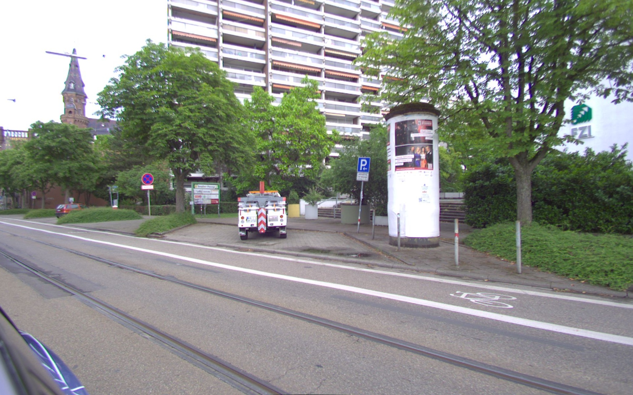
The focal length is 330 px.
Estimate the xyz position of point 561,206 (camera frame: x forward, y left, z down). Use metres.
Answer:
(11.84, -9.01, 0.36)

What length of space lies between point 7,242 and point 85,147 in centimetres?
3191

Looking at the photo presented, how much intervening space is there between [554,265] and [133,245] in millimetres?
12756

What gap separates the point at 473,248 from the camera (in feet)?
30.2

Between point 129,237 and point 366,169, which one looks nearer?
point 366,169

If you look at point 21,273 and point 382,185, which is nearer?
point 21,273

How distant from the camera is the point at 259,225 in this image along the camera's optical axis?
12.2 m

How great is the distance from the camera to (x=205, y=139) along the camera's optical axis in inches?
709

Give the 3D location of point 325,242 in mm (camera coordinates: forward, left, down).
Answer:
(11956, -499, 1633)

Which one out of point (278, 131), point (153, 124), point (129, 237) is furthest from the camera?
point (278, 131)

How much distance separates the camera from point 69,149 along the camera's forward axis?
35518 millimetres

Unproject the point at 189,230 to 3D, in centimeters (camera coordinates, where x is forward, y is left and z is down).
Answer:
(1765, 658, 179)

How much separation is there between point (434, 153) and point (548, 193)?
17.9 feet

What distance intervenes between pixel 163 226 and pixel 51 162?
3265cm

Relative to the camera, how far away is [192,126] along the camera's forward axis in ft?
54.4

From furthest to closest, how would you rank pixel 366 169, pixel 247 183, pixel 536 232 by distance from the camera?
pixel 247 183 → pixel 366 169 → pixel 536 232

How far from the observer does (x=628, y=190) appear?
1027cm

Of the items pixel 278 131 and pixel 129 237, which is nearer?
pixel 129 237

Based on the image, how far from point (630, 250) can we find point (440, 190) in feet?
14.8

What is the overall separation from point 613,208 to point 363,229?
347 inches

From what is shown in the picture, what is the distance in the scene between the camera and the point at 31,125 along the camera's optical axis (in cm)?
3502

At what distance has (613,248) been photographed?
21.1ft

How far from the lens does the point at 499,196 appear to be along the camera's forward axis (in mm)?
12724
